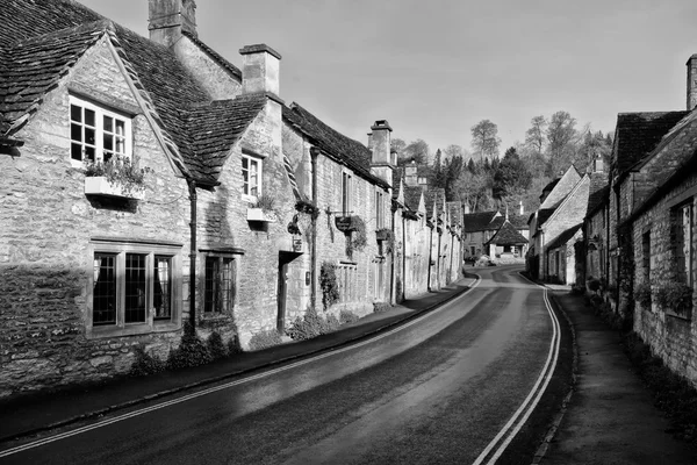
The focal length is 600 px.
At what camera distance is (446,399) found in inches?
477

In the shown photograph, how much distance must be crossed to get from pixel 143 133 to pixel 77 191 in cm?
265

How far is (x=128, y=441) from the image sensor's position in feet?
29.3

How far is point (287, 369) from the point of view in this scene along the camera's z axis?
15266 mm

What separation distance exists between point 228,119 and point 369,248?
14.9m

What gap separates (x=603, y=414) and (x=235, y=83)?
17.6 meters

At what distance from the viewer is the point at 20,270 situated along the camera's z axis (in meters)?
11.3

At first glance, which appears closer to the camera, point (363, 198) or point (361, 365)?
point (361, 365)

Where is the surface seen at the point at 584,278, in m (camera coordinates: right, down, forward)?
(16.18, 3.14, 41.28)

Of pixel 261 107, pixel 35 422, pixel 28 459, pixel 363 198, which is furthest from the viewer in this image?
pixel 363 198

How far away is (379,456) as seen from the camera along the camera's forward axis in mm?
8461

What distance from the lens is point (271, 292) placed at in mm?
19625

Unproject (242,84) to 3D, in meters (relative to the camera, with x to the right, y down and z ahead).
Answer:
(-3.74, -5.21, 21.20)

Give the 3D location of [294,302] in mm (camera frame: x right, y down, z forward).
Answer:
(-1968, 2561, 21984)

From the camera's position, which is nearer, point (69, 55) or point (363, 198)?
point (69, 55)

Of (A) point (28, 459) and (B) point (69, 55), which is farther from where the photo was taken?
(B) point (69, 55)

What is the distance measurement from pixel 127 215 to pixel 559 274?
46.6 m

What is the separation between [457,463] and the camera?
27.1 feet

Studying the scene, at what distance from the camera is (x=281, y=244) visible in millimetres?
20297

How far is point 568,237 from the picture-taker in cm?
5097

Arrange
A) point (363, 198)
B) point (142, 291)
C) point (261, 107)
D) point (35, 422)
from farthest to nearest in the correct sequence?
point (363, 198) > point (261, 107) > point (142, 291) > point (35, 422)

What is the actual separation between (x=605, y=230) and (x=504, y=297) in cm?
1014

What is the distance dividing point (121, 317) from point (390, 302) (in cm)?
2343
